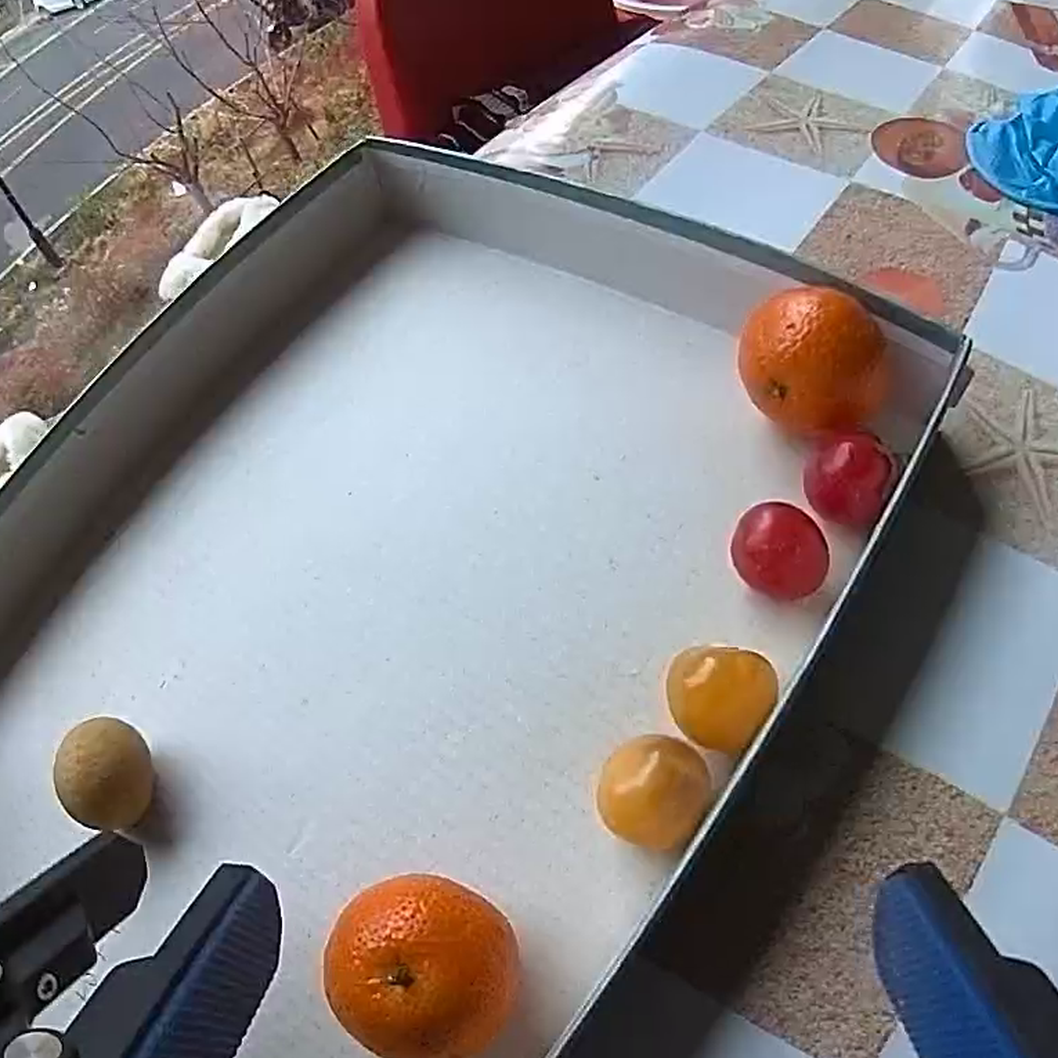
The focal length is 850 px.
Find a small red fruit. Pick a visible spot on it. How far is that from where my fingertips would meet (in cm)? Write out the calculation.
Where the fingertips would meet: at (580, 884), depth ~ 12.9 cm
Small red fruit: at (783, 558), depth ~ 18.2 cm
Forward = object depth - fingertip depth = 18.2 - 12.9 = 5.3 cm
Right of the fingertips ~ 4.5 cm
Down from the fingertips ~ -5.7 cm
Distance = sqrt(forward**2 + right**2 + down**2) = sqrt(5.3**2 + 4.5**2 + (-5.7)**2) = 9.0 cm
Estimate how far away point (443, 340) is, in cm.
24.4
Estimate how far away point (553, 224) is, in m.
0.241
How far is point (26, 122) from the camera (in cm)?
225.0
